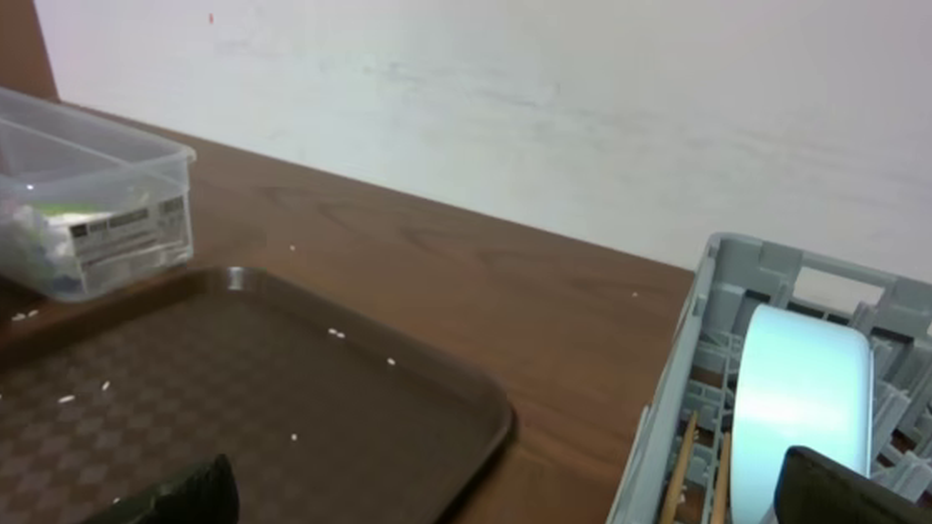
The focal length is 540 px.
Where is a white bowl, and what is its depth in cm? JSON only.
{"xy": [804, 384], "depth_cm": 22.5}
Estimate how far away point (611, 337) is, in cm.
46.6
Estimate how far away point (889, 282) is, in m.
0.40
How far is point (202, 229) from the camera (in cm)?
54.1
